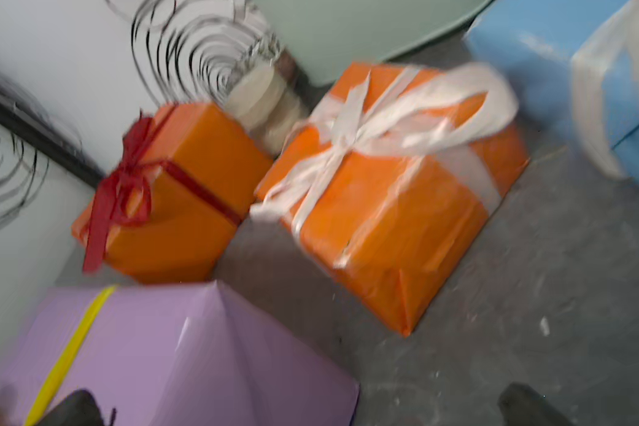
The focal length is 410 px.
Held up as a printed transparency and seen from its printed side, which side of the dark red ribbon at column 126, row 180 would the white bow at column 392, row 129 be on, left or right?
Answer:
Right.
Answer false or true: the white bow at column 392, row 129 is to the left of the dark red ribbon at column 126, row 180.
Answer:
False.
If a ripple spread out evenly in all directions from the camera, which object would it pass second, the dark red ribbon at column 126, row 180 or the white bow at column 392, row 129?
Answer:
The dark red ribbon.
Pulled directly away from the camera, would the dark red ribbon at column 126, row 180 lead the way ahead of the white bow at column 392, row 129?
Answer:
Yes.
